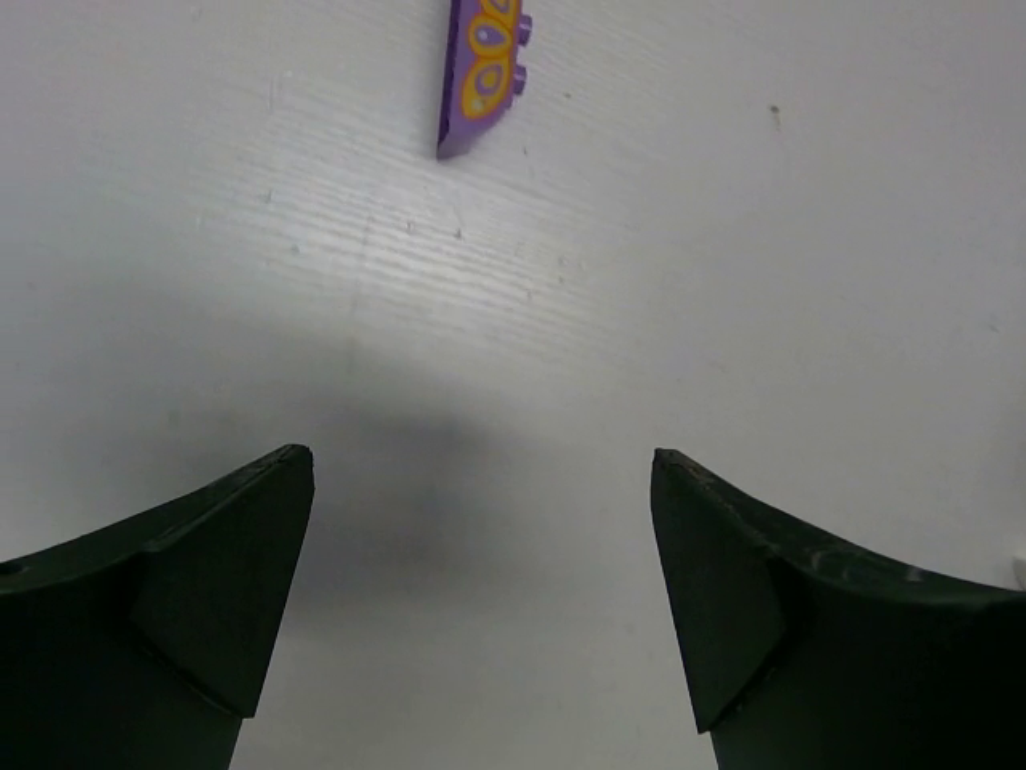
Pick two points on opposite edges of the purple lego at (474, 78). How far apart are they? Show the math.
Real size: about 2.6 cm
Edge pixels: (445, 76), (525, 83)
Size in pixels = sqrt((525 - 445)^2 + (83 - 76)^2) = 80 px
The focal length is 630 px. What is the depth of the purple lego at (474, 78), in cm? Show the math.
Depth = focal length * real size / size in pixels = 630 * 2.6 / 80 = 20.5 cm
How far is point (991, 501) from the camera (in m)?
0.312
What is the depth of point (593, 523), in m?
0.263
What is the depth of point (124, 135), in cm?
20.6
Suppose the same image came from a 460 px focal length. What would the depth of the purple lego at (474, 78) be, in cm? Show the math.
Depth = focal length * real size / size in pixels = 460 * 2.6 / 80 = 14.9 cm
